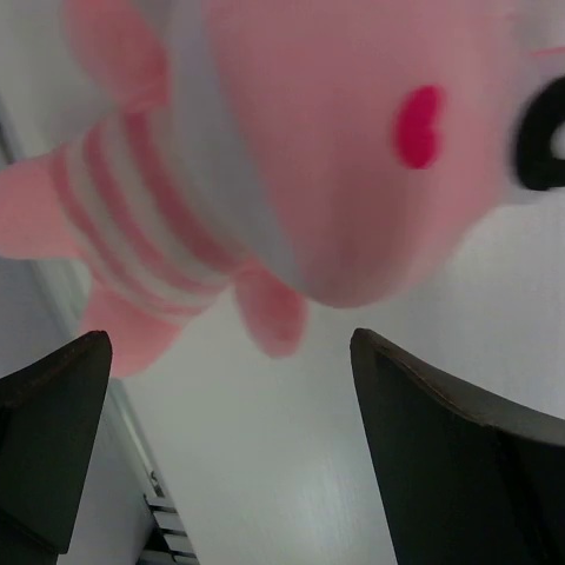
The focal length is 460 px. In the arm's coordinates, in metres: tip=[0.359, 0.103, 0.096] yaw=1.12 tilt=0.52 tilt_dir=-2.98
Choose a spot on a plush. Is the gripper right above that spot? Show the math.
Plush: pixel (294, 152)
Going straight down, the gripper lands at: (283, 254)
Error right in the picture ≈ 0.020 m
Error up in the picture ≈ 0.063 m
Picture right, in the arm's axes = (cos(yaw), sin(yaw)) = (cos(1.12), sin(1.12)) = (0.436, 0.900)
Picture up, in the arm's axes = (-sin(yaw), cos(yaw)) = (-0.900, 0.436)
Move = error right × picture right + error up × picture up = 0.020 × (0.436, 0.900) + 0.063 × (-0.900, 0.436) = (-0.048, 0.045) m
Target = tip + move = (0.359, 0.103) + (-0.048, 0.045) = (0.311, 0.148) m
Length of the move = √((-0.048)² + 0.045²) = 0.066 m
Lined up (within 0.02 m)? 0.066 ≥ 0.02, so no
